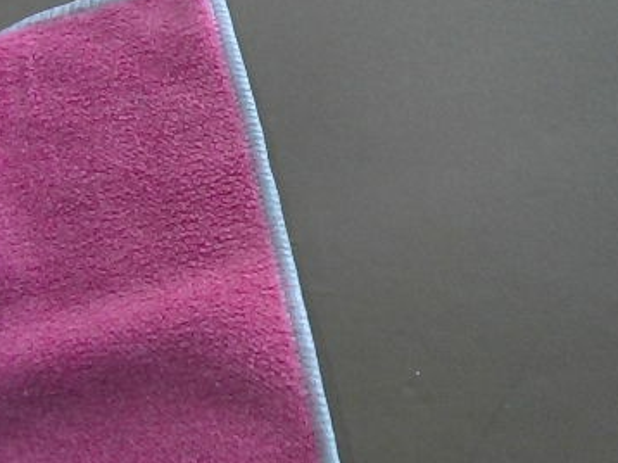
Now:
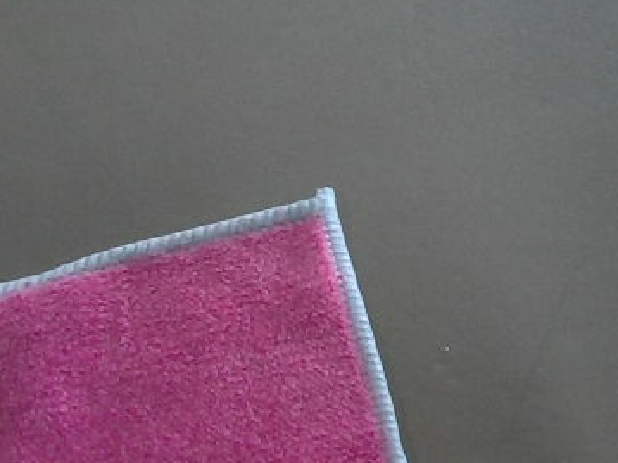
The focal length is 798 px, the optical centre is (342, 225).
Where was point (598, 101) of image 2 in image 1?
[606, 132]
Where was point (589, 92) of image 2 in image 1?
[598, 122]
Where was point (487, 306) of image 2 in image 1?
[463, 334]
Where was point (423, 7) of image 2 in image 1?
[437, 18]
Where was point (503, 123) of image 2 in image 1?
[503, 147]
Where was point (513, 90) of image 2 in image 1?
[518, 113]
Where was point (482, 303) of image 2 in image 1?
[458, 330]
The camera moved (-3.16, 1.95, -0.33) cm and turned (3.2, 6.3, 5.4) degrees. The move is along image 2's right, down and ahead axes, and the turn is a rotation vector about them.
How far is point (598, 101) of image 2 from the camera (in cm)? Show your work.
Same point in image 1: (606, 132)
Lens distortion: small
With the camera's turn undone = (606, 132) rotated by (-3.2, -6.3, -5.4) degrees = (503, 159)
Shift in x = 503 - 598 = -95 px
Pixels from centre = 503 - 342 = 161 px
Depth = (focal length · move right - pixels from centre · move ahead) / shift = (798 · (-3.16) - 161 · (-0.33)) / (-95) = (-2521.68 - (-53.13)) / (-95) = -2468.55 / (-95) = 26.0 cm
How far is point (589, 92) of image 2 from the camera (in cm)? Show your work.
Same point in image 1: (598, 122)
Lens distortion: small
With the camera's turn undone = (598, 122) rotated by (-3.2, -6.3, -5.4) degrees = (495, 150)
Shift in x = 495 - 589 = -94 px
Pixels from centre = 495 - 342 = 153 px
Depth = (focal length · move right - pixels from centre · move ahead) / shift = (798 · (-3.16) - 153 · (-0.33)) / (-94) = (-2521.68 - (-50.49)) / (-94) = -2471.19 / (-94) = 26.3 cm
